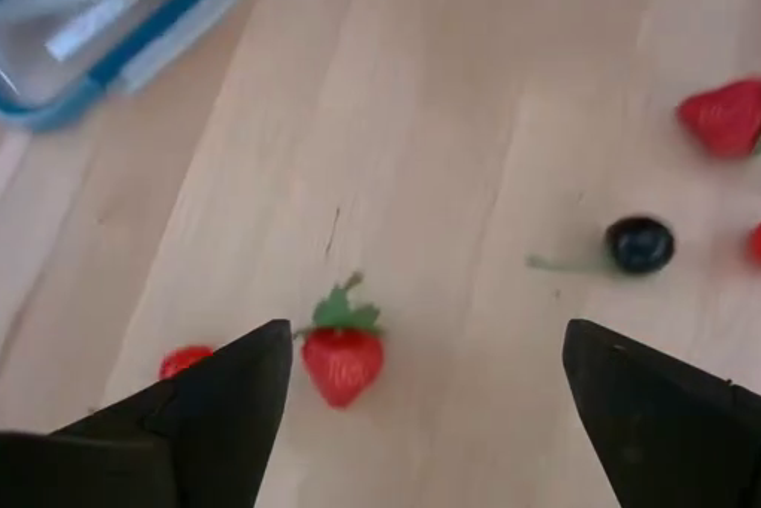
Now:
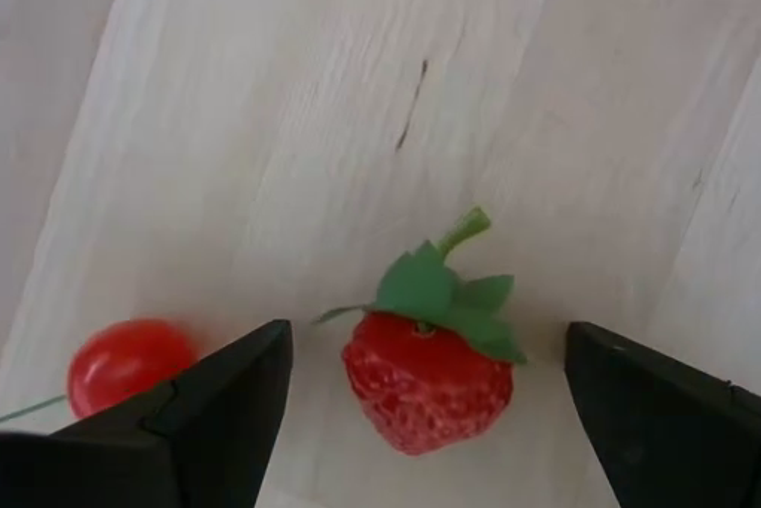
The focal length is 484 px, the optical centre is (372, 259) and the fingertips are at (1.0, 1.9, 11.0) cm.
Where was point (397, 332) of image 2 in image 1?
[326, 336]
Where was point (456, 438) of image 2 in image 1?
[360, 390]
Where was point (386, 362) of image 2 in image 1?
[321, 351]
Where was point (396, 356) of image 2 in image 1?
[326, 347]
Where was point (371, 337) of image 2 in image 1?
[314, 340]
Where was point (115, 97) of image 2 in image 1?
[179, 235]
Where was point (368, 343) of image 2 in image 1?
[312, 343]
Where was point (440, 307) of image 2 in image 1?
[345, 318]
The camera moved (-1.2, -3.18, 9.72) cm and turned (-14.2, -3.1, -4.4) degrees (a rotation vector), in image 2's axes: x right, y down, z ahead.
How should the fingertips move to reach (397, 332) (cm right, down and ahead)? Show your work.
Match in image 1: (326, 336)
Lens distortion: small
Corrected for the turn = (326, 336) rotated by (14.2, 3.1, 4.4) degrees = (352, 213)
Disparity in y = 213 - 332 = -119 px
Pixels from centre = 213 - 259 = -46 px
Depth = (focal length * move down - pixels from centre * move ahead) / disparity = (484 * (-3.18) - (-46) * 9.72) / (-119) = (-1539.12 - (-447.12)) / (-119) = -1092 / (-119) = 9.2 cm
Right of the camera = (x - centre x) * depth / focal length = (397 - 372) * 9.2 / 484 = 0.5 cm
Down from the camera = (y - centre y) * depth / focal length = (332 - 259) * 9.2 / 484 = 1.4 cm
From the fingertips = (right, down, depth) - fingertips = (0.5, 1.4, 9.2) - (1.0, 1.9, 11.0) = (-0.5, -0.5, -1.8) cm
Between the fingers? maybe
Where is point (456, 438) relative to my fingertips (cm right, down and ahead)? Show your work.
Match in image 1: (360, 390)
Lens distortion: small
Corrected for the turn = (360, 390) rotated by (14.2, 3.1, 4.4) degrees = (381, 267)
Disparity in y = 267 - 438 = -171 px
Pixels from centre = 267 - 259 = 8 px
Depth = (focal length * move down - pixels from centre * move ahead) / disparity = (484 * (-3.18) - 8 * 9.72) / (-171) = (-1539.12 - 77.76) / (-171) = -1616.88 / (-171) = 9.5 cm
Right of the camera = (x - centre x) * depth / focal length = (456 - 372) * 9.5 / 484 = 1.6 cm
Down from the camera = (y - centre y) * depth / focal length = (438 - 259) * 9.5 / 484 = 3.5 cm
From the fingertips = (right, down, depth) - fingertips = (1.6, 3.5, 9.5) - (1.0, 1.9, 11.0) = (0.6, 1.6, -1.5) cm
Between the fingers? maybe
